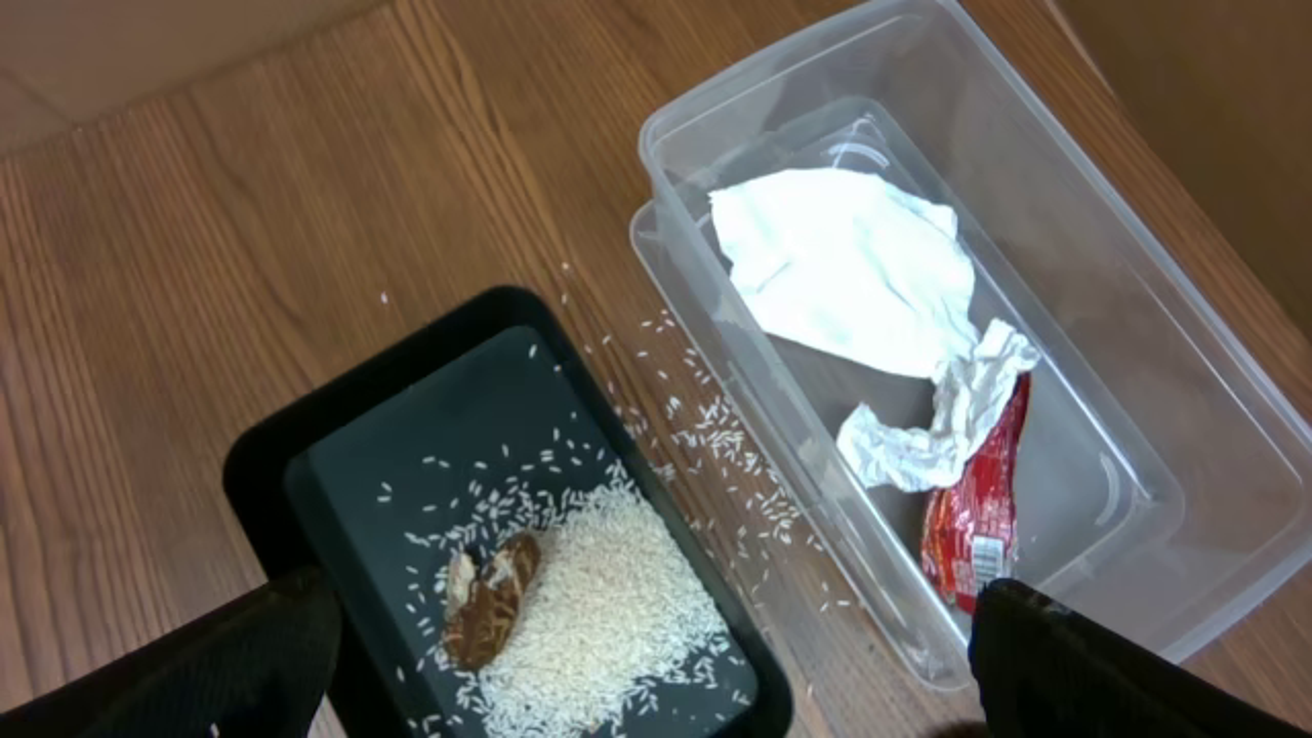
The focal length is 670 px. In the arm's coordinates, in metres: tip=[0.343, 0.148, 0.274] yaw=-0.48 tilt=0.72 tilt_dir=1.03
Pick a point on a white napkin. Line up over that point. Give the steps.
White napkin: at (853, 273)
Where the gripper would land: (626, 564)
Error right in the image ≈ 0.128 m
Error up in the image ≈ 0.165 m
Image right, in the arm's axes = (cos(yaw), sin(yaw)) = (cos(-0.48), sin(-0.48)) = (0.887, -0.462)
Image up, in the arm's axes = (-sin(yaw), cos(yaw)) = (0.462, 0.887)
Move = error right × image right + error up × image up = 0.128 × (0.887, -0.462) + 0.165 × (0.462, 0.887) = (0.190, 0.087) m
Goal = tip + move = (0.343, 0.148) + (0.190, 0.087) = (0.533, 0.235) m
Length of the move = √(0.190² + 0.087²) = 0.209 m
Lined up before moving (within 0.02 m)? 0.209 ≥ 0.02, so no
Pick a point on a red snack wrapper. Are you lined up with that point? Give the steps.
Red snack wrapper: at (968, 544)
Where the gripper would land: (626, 564)
Error right in the image ≈ 0.176 m
Error up in the image ≈ 0.011 m
Image right, in the arm's axes = (cos(yaw), sin(yaw)) = (cos(-0.48), sin(-0.48)) = (0.887, -0.462)
Image up, in the arm's axes = (-sin(yaw), cos(yaw)) = (0.462, 0.887)
Move = error right × image right + error up × image up = 0.176 × (0.887, -0.462) + 0.011 × (0.462, 0.887) = (0.161, -0.072) m
Goal = tip + move = (0.343, 0.148) + (0.161, -0.072) = (0.504, 0.076) m
Length of the move = √(0.161² + (-0.072)²) = 0.176 m
Lined up (within 0.02 m)? 0.176 ≥ 0.02, so no
